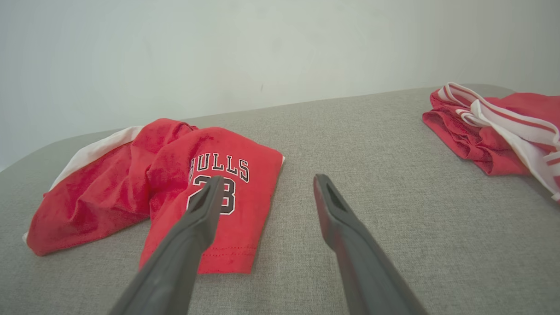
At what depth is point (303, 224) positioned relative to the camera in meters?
0.19

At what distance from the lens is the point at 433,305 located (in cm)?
13.1

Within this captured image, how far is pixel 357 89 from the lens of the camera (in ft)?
1.92

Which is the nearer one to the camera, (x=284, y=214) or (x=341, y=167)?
(x=284, y=214)

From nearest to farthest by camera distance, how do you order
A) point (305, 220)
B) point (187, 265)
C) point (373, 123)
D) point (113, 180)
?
point (187, 265) < point (305, 220) < point (113, 180) < point (373, 123)

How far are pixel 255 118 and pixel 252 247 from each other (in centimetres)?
26.2

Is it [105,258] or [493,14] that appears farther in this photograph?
[493,14]

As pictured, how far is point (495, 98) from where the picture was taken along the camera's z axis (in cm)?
27.3

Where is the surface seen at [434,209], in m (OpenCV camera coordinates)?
(0.127, 0.043, 0.184)

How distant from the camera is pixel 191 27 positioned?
1.807ft

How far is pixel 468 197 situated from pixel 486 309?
0.09 meters

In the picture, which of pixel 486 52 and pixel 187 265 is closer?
pixel 187 265

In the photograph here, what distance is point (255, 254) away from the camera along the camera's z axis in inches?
6.87

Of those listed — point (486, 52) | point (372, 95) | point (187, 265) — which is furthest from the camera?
point (486, 52)

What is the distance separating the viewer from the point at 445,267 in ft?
0.48

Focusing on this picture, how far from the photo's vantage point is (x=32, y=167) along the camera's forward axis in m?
0.38

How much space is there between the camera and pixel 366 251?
68 millimetres

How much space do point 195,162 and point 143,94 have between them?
0.56 m

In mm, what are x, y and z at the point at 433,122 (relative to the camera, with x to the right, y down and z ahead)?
(190, -43, 285)

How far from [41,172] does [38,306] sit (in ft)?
0.90

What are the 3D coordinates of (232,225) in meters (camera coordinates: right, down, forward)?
(-0.037, 0.054, 0.175)

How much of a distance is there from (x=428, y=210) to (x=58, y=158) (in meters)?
0.56

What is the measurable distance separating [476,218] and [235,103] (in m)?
0.57
